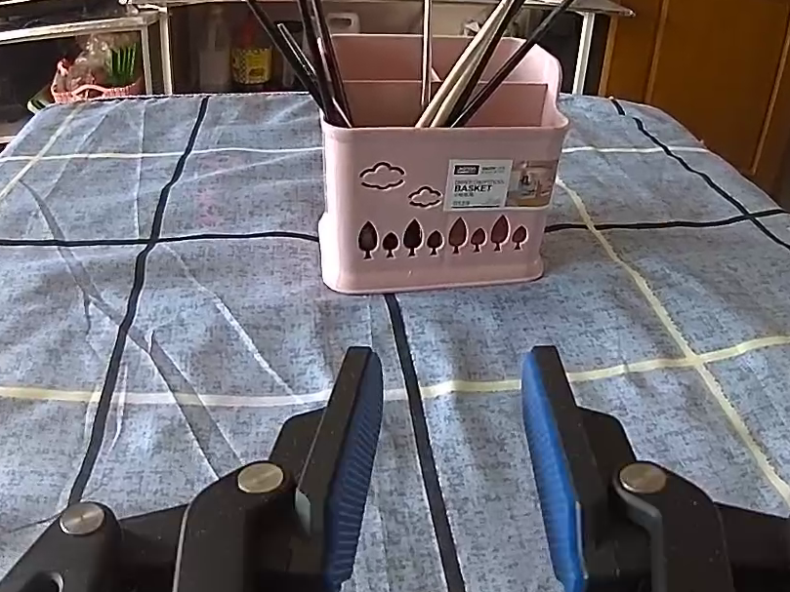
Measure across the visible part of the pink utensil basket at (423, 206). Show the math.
Real span ~ 14.0 cm
Opposite edges: (325, 162), (556, 171)
Apparent span = sqrt((556 - 325)**2 + (171 - 162)**2) = 231 px
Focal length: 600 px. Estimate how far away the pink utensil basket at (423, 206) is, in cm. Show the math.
Distance from the camera = focal length * real span / apparent span = 600 * 14.0 / 231 = 36.4 cm
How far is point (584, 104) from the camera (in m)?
0.715
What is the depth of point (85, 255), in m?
0.363
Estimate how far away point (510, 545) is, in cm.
22.5
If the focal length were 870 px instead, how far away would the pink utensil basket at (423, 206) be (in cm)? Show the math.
Distance from the camera = focal length * real span / apparent span = 870 * 14.0 / 231 = 52.7 cm
